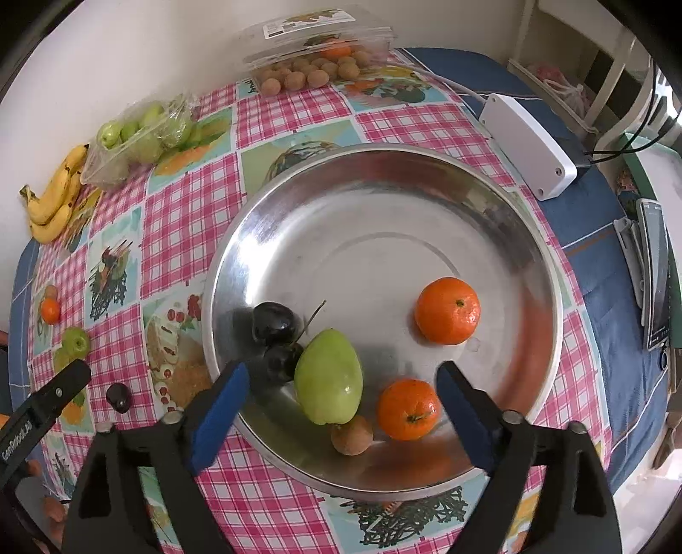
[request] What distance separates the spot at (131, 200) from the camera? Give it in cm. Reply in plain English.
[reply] The distance from the camera to the spot at (131, 200) is 22.6 centimeters.
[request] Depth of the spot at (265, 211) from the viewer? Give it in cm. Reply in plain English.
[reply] Looking through the camera, the spot at (265, 211) is about 16.9 centimeters away.
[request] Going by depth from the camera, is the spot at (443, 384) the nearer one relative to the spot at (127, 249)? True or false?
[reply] true
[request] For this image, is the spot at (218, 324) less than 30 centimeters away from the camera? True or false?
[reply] true
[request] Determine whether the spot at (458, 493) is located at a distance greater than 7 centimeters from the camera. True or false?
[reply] true
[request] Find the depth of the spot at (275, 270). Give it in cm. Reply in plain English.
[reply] The spot at (275, 270) appears at a camera distance of 18.1 centimeters.
